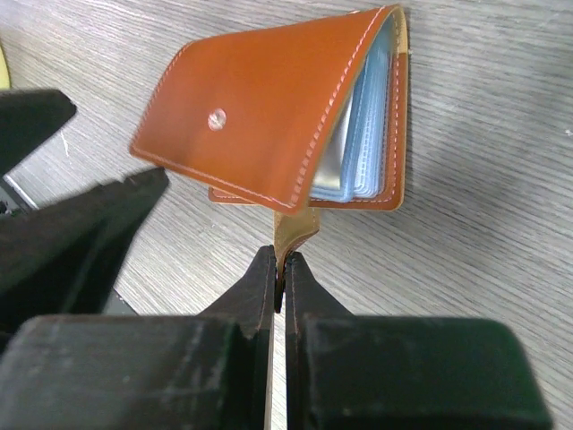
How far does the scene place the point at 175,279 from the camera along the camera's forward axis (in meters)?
0.25

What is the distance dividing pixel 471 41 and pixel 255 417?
12.7 cm

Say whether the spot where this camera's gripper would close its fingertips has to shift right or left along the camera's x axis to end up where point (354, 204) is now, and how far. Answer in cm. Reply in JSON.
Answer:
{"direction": "right", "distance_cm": 3.0}

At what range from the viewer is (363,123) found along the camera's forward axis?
0.12 meters

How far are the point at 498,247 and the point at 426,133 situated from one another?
0.05 metres

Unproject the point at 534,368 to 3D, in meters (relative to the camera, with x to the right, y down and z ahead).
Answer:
(0.087, 0.055, 0.123)

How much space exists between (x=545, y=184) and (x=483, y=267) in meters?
0.04

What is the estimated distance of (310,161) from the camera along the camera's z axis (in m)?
0.11

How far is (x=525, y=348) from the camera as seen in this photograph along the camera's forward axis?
0.405 ft

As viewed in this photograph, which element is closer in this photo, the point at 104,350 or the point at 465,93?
the point at 104,350

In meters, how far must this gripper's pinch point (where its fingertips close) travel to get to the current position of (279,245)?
0.007

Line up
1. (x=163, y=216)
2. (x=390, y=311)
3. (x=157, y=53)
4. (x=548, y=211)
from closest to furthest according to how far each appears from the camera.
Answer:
(x=548, y=211), (x=390, y=311), (x=157, y=53), (x=163, y=216)

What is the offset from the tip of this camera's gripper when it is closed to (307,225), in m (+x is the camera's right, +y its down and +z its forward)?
(0.012, -0.013, 0.006)

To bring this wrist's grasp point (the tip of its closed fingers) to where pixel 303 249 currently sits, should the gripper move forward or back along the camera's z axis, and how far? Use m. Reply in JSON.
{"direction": "forward", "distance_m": 0.026}

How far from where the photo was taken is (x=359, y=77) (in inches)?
4.71

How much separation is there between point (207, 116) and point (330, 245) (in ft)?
0.26

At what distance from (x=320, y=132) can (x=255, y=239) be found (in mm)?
98

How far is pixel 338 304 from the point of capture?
8.8 cm

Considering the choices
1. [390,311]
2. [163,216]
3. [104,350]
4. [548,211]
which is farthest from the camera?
[163,216]

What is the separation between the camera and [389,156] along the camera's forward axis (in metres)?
0.13

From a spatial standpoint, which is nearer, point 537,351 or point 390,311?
point 537,351

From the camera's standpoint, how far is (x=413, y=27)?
12.5cm

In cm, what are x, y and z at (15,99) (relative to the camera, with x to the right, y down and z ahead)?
(-11.1, -4.7, 14.1)

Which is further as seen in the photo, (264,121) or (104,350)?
(264,121)

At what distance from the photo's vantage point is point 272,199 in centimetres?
11.4

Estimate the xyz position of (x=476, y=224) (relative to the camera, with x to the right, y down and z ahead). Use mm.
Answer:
(68, 3, 125)

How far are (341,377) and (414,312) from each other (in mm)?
128
